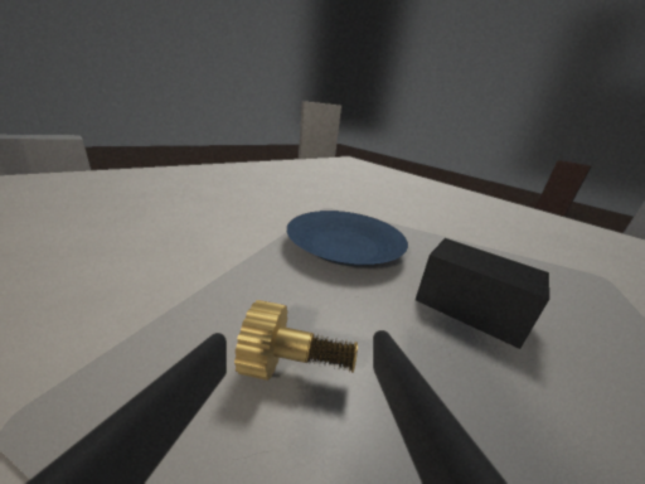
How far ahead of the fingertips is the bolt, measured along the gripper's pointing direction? Counting only the direction the gripper points, the bolt is ahead of the jaw tips by 5.2 cm.
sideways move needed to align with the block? Lining my fingers up with the block takes a sideways move of 15.0 cm to the right.
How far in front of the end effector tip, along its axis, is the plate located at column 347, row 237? The forward offset of the plate from the gripper's fingertips along the gripper's axis is 26.3 cm.
